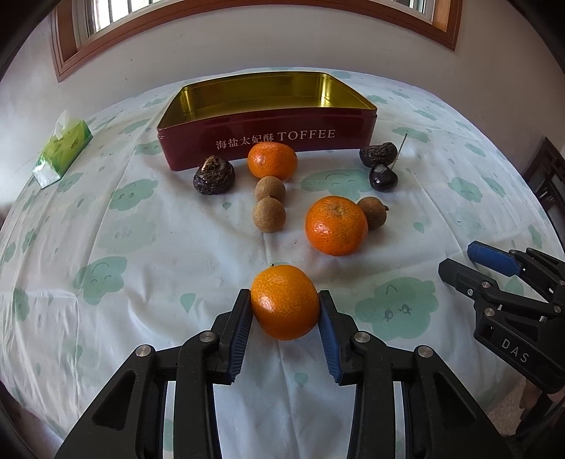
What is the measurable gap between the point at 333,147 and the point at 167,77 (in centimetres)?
66.5

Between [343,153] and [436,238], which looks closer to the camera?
[436,238]

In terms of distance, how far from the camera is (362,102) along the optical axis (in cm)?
21.9

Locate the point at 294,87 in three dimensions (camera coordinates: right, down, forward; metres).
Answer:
(0.017, -0.251, 0.296)

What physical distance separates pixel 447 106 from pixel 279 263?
73.5 cm

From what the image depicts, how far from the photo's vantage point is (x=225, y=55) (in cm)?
47.7

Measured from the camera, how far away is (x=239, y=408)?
0.299ft

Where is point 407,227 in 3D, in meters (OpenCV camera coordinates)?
(0.105, -0.009, 0.164)

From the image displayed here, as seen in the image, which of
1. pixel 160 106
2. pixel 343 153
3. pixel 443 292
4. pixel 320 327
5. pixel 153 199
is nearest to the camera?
pixel 320 327

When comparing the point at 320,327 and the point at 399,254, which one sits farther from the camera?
the point at 399,254

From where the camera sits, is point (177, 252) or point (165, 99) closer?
point (177, 252)

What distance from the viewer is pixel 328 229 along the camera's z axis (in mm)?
129

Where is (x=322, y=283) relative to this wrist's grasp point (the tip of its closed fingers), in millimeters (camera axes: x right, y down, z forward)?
(25, -6, 7)

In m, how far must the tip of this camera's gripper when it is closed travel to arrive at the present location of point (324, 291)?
0.029

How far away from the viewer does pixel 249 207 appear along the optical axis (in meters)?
0.172

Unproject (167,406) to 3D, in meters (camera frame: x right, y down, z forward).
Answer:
(-0.070, 0.100, 0.087)

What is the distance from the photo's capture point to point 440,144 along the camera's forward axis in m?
0.262

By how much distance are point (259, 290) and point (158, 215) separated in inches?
4.95

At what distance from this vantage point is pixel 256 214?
0.478 feet

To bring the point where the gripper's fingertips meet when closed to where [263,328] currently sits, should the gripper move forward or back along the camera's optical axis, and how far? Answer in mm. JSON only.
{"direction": "back", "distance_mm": 25}

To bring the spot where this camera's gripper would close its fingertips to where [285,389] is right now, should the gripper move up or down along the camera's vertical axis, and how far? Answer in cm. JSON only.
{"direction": "down", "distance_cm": 4.8}

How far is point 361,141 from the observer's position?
21.9cm

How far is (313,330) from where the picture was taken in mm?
119

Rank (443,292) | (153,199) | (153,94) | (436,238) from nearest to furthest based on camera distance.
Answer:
(443,292), (436,238), (153,199), (153,94)

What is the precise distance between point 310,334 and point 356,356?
0.053 m

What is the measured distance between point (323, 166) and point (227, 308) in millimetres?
158

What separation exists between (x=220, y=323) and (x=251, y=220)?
9.3 centimetres
